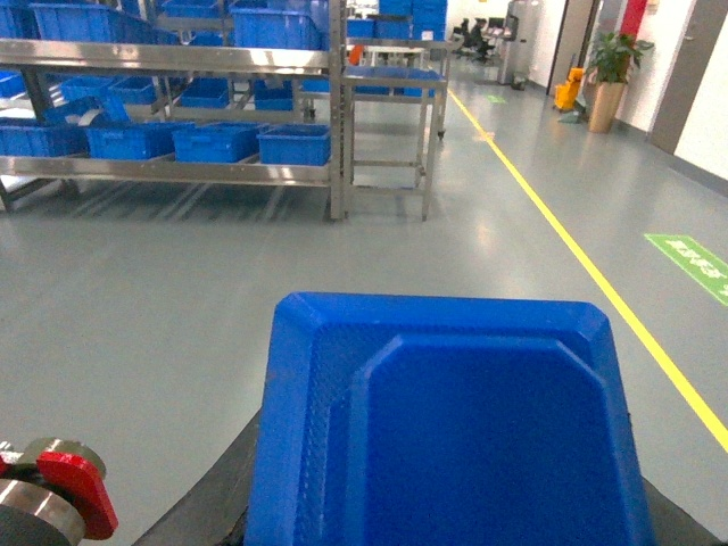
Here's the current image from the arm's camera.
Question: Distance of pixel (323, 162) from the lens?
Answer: 247.2 centimetres

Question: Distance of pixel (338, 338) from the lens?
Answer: 6.2 centimetres

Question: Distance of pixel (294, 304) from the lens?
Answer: 6.4 centimetres

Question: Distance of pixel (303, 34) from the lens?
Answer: 211.1 centimetres

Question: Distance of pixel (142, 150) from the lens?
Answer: 247.4 centimetres

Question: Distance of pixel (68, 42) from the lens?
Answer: 210.6 centimetres

